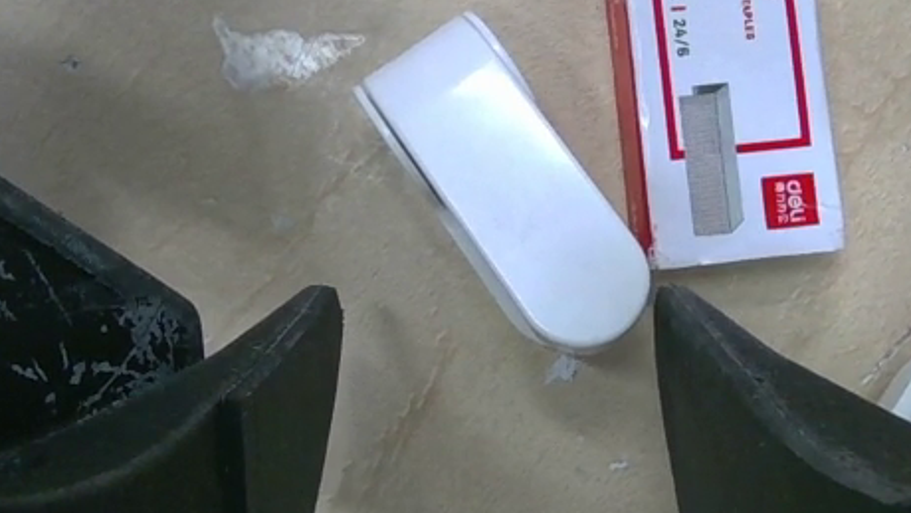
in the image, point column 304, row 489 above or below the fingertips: Below.
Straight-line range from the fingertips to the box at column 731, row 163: 0.05 m.
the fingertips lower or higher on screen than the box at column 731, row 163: Lower.
